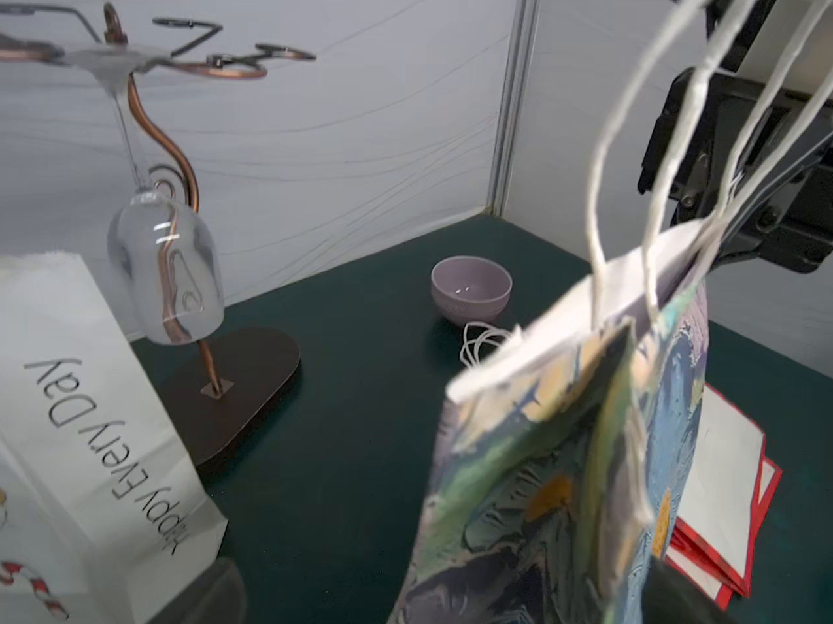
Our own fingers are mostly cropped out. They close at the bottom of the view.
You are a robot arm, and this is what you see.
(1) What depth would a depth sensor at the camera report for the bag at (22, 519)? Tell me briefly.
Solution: The bag at (22, 519) sits about 18.7 centimeters away.
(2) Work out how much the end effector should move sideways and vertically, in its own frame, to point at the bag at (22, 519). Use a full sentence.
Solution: It's 17.8 centimeters to the left and 6.1 centimeters down in the gripper's frame.
